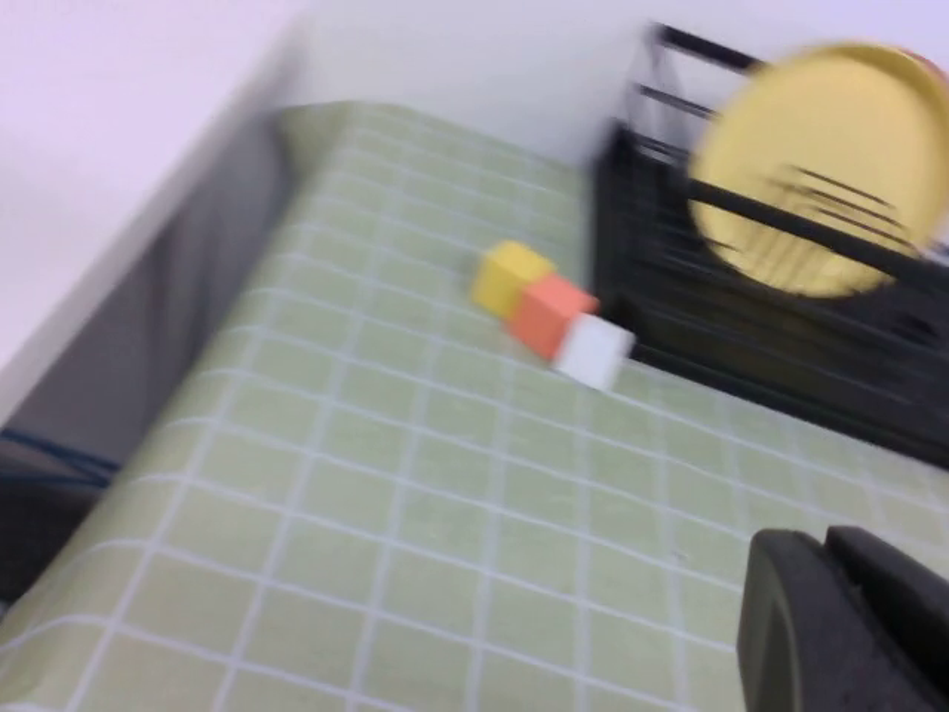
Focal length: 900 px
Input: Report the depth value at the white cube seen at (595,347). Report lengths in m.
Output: The white cube seen at (595,347) sits about 0.537 m away.
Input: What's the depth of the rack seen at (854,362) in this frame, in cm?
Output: About 63.8 cm.
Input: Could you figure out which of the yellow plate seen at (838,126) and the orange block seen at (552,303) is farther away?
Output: The yellow plate is deeper.
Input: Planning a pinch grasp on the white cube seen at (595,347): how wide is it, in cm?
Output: Just about 3.8 cm.
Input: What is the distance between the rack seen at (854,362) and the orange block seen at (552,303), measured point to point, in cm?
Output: It comes to 24.2 cm.
